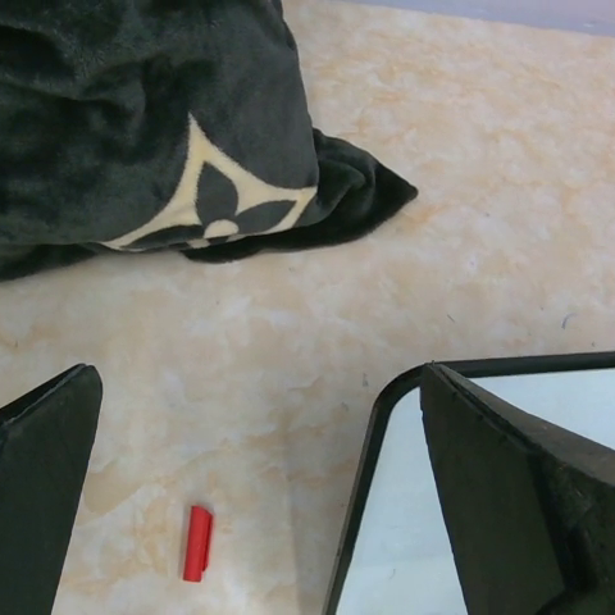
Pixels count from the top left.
### Tell me the sideways distance I'd have to cover to line up with the red-capped marker.
left 3.5 centimeters

### Guess how far the red-capped marker is from the lens.
32.6 centimeters

